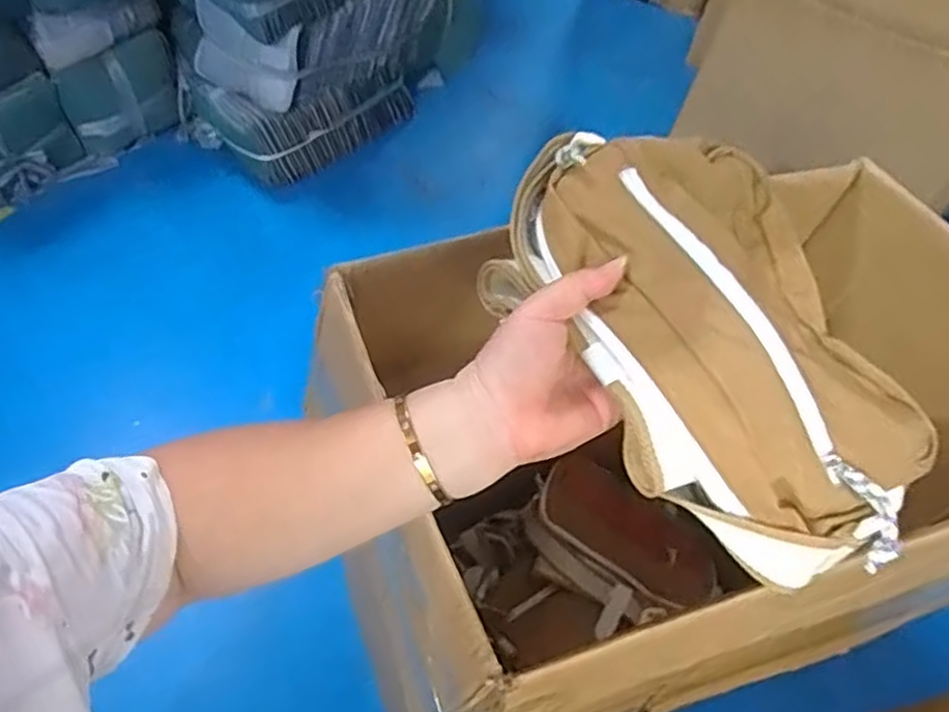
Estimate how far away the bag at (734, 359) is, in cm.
44.5
